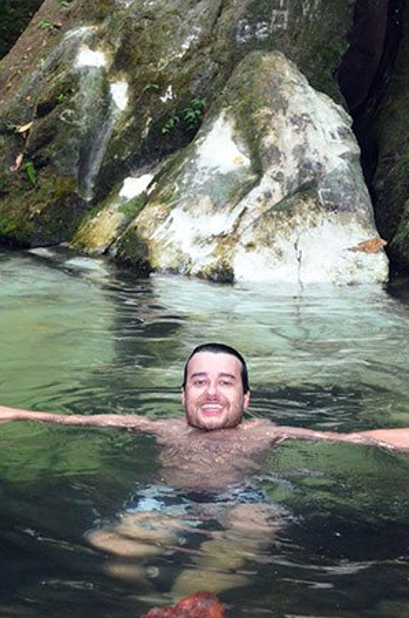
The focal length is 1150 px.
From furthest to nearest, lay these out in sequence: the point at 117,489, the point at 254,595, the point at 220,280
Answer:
the point at 220,280 > the point at 117,489 > the point at 254,595

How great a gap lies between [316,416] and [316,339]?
179cm

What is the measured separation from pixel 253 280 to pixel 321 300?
2.73 feet

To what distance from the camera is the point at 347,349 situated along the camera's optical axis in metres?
7.61

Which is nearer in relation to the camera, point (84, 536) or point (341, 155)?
point (84, 536)

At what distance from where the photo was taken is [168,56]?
38.9ft

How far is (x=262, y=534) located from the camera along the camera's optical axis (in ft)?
14.6

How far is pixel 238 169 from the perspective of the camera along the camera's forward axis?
1069 cm

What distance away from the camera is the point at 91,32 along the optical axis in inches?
495

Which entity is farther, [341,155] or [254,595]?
[341,155]

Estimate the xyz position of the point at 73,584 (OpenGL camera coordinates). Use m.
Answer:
(-0.44, -0.92, -3.84)

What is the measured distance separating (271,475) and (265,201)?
17.9ft

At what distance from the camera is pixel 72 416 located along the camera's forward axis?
5763mm

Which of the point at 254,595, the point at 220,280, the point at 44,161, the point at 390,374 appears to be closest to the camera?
the point at 254,595

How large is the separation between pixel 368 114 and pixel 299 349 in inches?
258

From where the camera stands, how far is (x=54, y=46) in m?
12.9

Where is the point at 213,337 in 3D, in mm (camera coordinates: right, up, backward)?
(63, -196, -7970)

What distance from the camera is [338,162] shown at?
10730 mm

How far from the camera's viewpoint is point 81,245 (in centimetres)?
1135

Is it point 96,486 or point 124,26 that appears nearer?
point 96,486

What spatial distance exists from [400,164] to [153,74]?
8.92ft

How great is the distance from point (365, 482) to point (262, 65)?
6826mm

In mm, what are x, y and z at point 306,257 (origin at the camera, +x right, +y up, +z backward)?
(899, 451, -10099)
